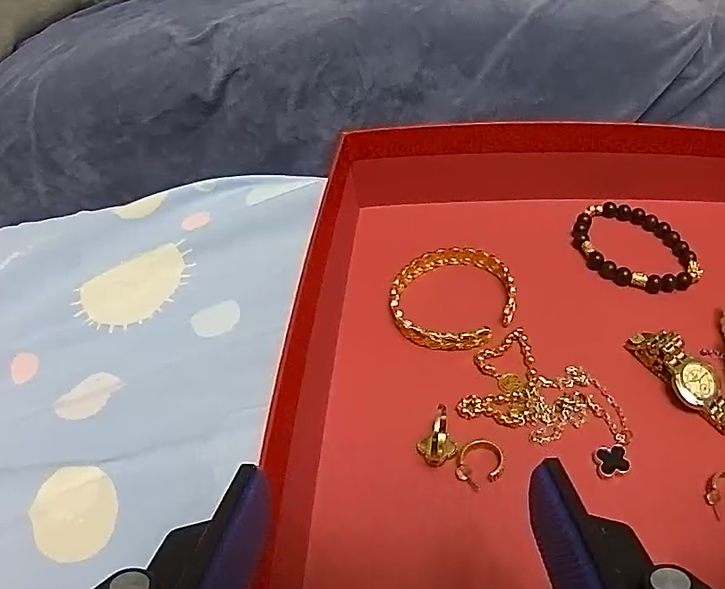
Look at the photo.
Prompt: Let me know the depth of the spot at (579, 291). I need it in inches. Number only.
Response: 9.6

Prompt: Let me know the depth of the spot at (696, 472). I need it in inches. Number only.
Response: 6.7

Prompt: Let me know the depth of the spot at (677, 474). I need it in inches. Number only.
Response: 6.8

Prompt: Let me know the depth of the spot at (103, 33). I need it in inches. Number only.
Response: 30.1

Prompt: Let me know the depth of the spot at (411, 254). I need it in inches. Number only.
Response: 10.9

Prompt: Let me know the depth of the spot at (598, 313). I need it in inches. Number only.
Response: 9.2

